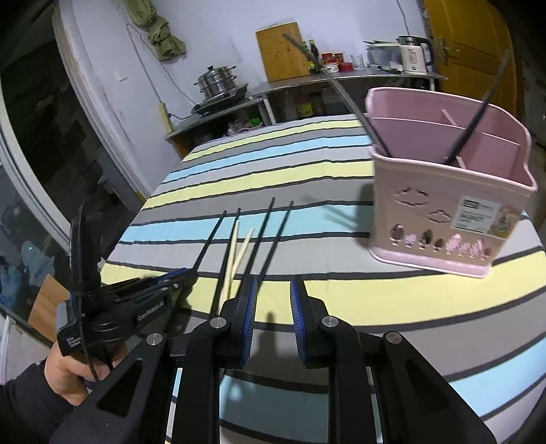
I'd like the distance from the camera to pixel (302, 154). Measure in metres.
0.369 m.
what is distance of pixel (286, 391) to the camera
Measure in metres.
0.131 m.
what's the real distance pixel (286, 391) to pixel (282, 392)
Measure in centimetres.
0.3 cm.
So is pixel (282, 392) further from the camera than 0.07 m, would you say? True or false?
True.
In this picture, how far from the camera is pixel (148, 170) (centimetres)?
117.5 cm.
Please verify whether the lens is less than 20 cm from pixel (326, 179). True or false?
False.
